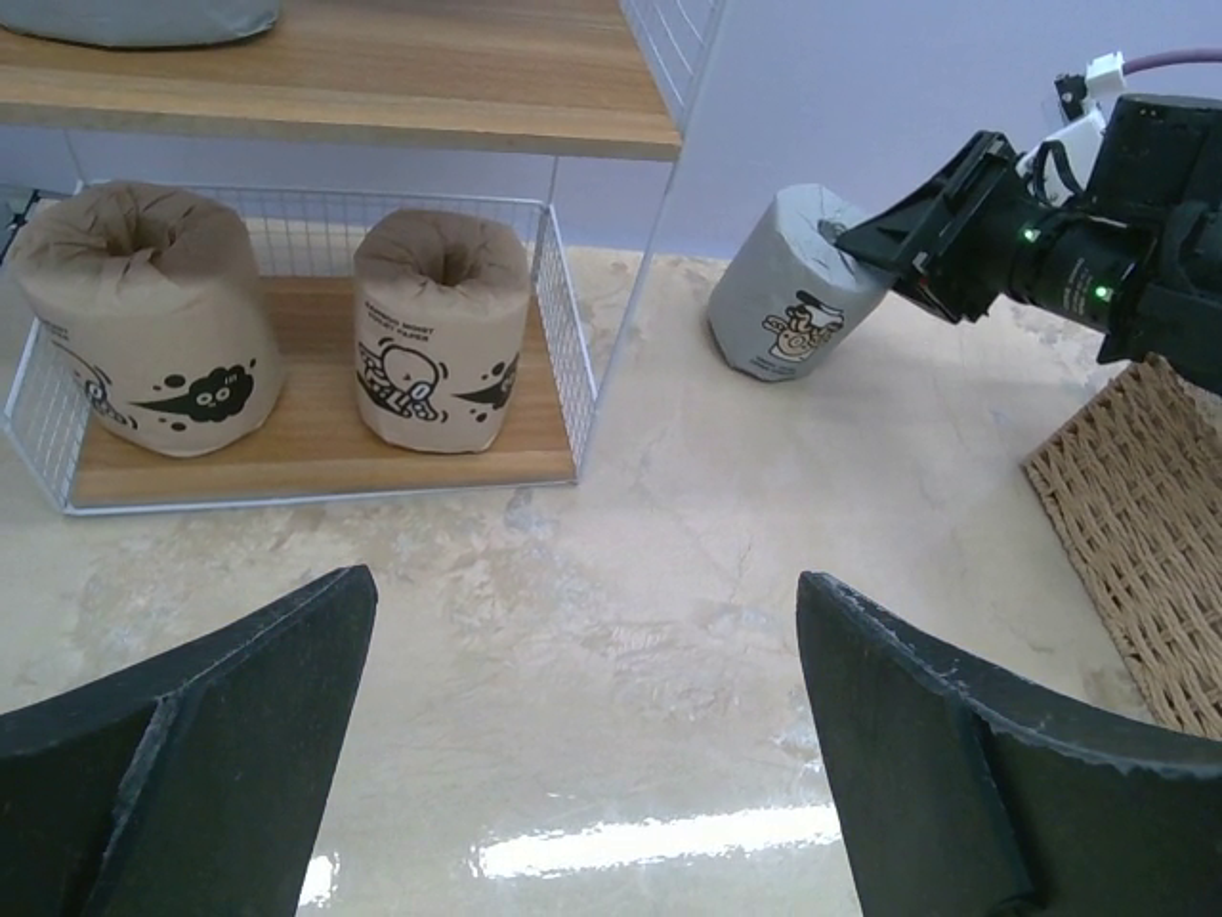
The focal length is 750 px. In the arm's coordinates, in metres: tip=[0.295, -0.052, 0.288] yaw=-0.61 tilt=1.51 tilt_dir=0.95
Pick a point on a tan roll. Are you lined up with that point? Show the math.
Tan roll: at (443, 277)
Spot straight below the gripper: (487, 860)
Gap right in the image ≈ -0.062 m
Gap up in the image ≈ 0.285 m
Image right, in the arm's axes = (cos(yaw), sin(yaw)) = (cos(-0.61), sin(-0.61)) = (0.820, -0.573)
Image up, in the arm's axes = (-sin(yaw), cos(yaw)) = (0.573, 0.820)
Move = gap right * image right + gap up * image up = -0.062 * (0.820, -0.573) + 0.285 * (0.573, 0.820) = (0.112, 0.269) m
New position = tip + move = (0.295, -0.052) + (0.112, 0.269) = (0.407, 0.217) m
Distance to move = sqrt(0.112^2 + 0.269^2) = 0.291 m
Lined up (within 0.02 m)? 0.291 >= 0.02, so no
